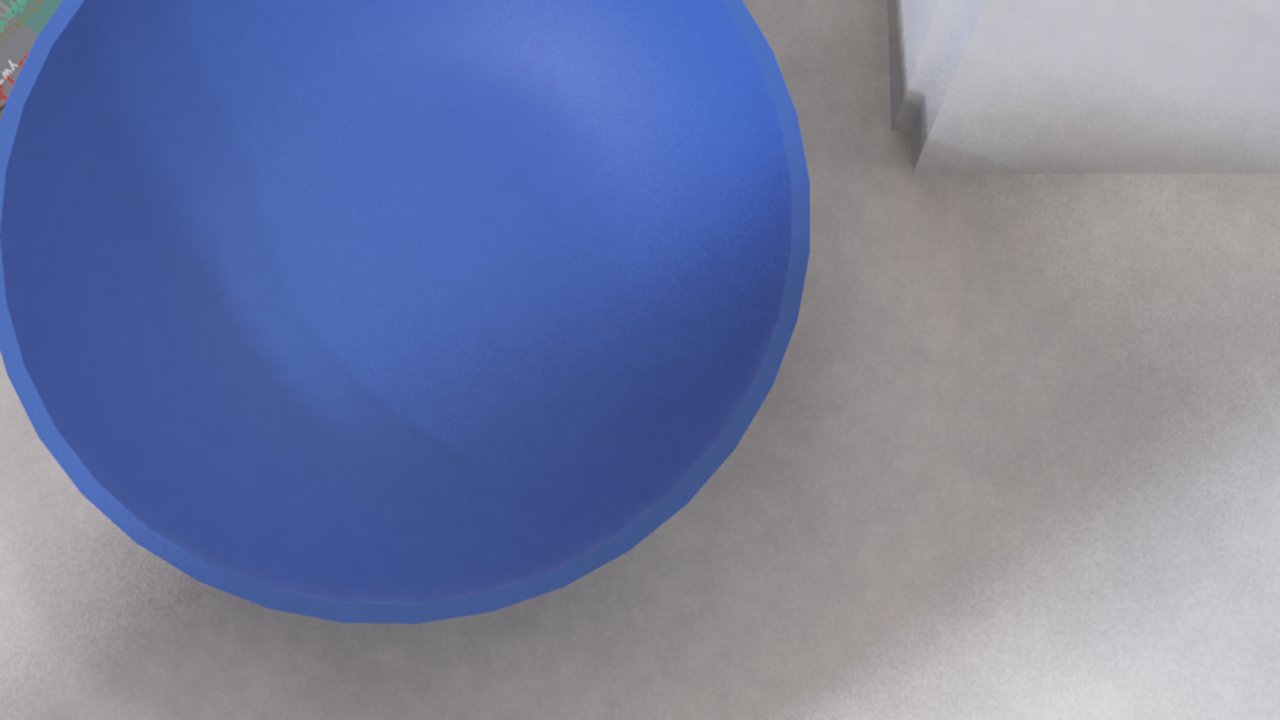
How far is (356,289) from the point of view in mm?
365

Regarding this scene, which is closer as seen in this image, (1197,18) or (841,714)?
(1197,18)

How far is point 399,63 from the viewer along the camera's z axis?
0.373 metres

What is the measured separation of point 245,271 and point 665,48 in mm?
84

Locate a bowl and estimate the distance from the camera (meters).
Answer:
[397,282], 0.365 meters

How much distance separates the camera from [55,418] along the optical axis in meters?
0.325

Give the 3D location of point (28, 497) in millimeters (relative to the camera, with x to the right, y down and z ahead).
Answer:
(-107, 24, 361)

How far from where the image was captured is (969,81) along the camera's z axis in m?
0.329

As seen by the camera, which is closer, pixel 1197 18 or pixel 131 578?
pixel 1197 18

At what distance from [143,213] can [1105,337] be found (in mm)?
171

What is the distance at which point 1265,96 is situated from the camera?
1.102ft

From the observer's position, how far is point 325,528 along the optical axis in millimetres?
346

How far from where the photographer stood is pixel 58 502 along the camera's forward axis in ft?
1.182

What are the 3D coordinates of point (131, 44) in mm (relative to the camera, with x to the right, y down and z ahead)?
(-87, -54, 353)

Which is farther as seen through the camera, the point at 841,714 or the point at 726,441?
the point at 841,714

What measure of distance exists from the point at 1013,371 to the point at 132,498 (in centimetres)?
15.3

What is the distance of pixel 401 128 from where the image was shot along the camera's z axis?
37.2 centimetres

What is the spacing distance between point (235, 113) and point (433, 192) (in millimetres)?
38
